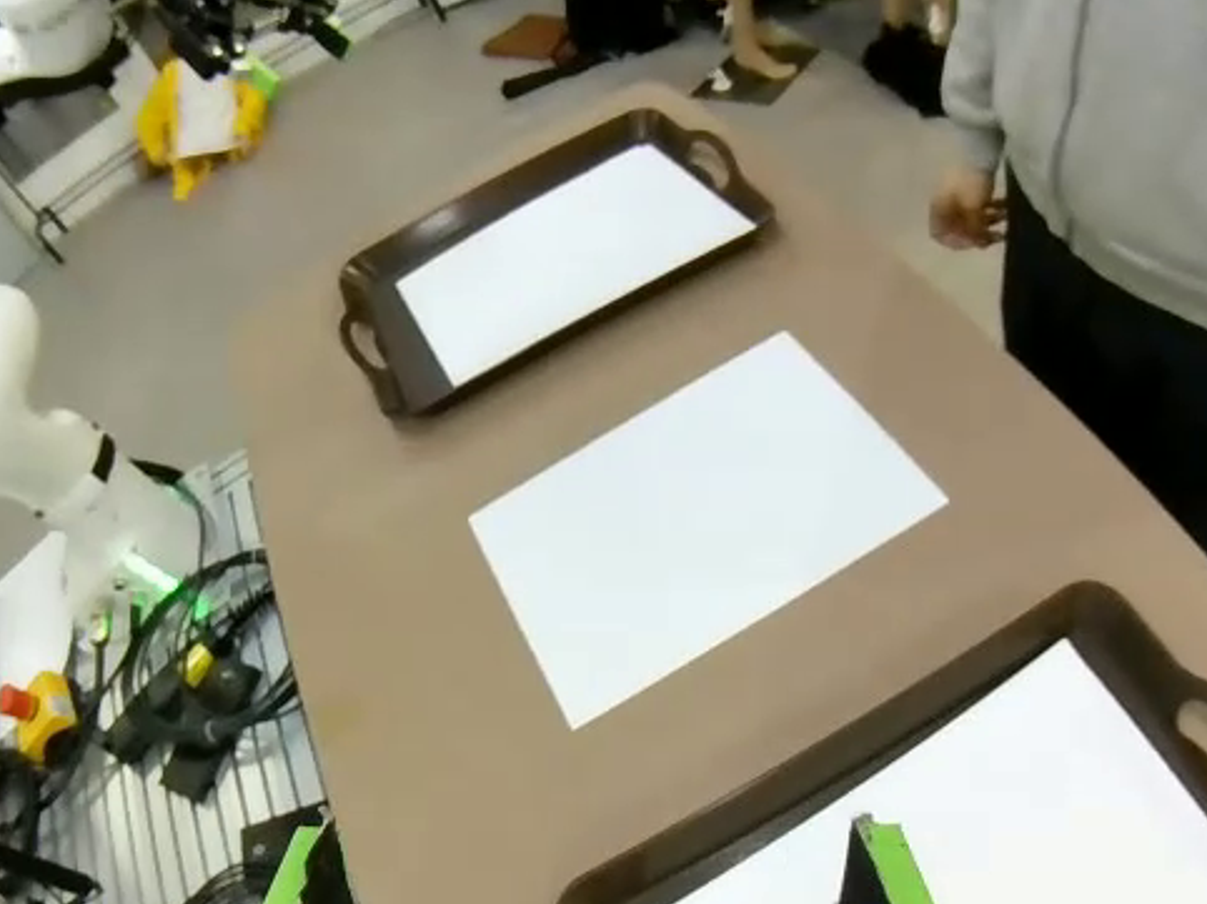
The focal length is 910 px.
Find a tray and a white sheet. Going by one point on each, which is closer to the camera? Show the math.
Tray: at (384, 339), depth: about 85.6 cm
White sheet: at (757, 482), depth: about 63.8 cm
Comparison: 63.8 < 85.6
Answer: white sheet
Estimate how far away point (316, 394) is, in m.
0.857
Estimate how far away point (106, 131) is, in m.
3.421
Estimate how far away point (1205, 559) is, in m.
0.496
